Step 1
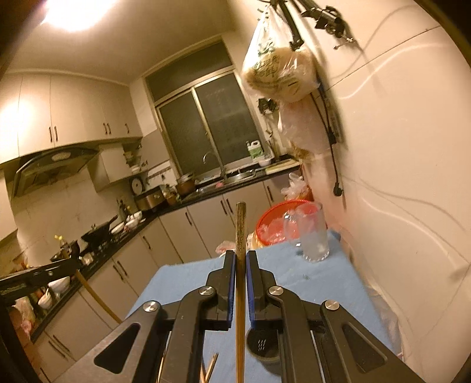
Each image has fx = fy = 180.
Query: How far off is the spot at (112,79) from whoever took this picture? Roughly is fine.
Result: From the viewpoint of this photo, the spot at (112,79) is 1.4 m away.
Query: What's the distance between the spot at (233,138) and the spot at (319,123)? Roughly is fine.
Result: The straight-line distance between the spot at (233,138) and the spot at (319,123) is 1.6 m.
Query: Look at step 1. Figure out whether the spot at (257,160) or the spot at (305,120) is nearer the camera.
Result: In the depth comparison of the spot at (305,120) and the spot at (257,160), the closer one is the spot at (305,120).
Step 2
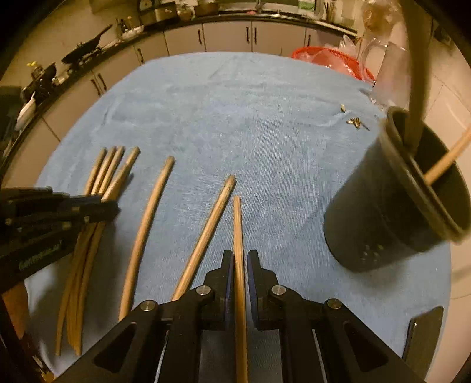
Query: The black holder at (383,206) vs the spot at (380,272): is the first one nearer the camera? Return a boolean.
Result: True
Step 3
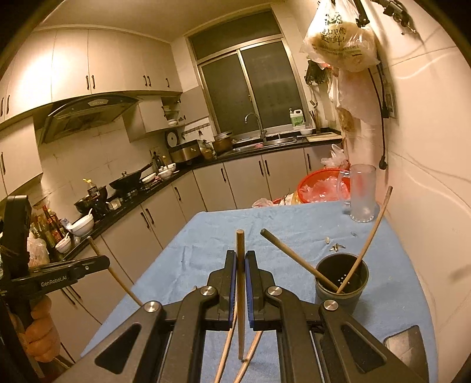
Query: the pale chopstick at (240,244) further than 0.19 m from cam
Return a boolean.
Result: False
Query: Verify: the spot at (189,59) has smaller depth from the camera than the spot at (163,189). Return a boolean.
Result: False
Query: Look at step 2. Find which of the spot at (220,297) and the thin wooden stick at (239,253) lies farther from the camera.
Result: Between the spot at (220,297) and the thin wooden stick at (239,253), the more distant from the lens is the thin wooden stick at (239,253).
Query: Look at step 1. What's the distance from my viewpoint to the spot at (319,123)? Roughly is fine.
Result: Relative to the camera, the spot at (319,123) sits at a depth of 0.5 m.
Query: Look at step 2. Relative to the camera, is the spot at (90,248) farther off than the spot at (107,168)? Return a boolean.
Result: False
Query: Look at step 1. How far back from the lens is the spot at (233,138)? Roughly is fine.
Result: The camera depth at the spot at (233,138) is 2.0 m.
